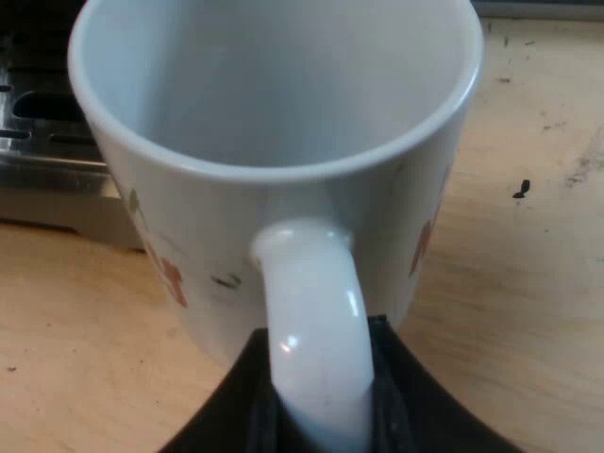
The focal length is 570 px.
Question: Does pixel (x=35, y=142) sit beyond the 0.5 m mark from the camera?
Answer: no

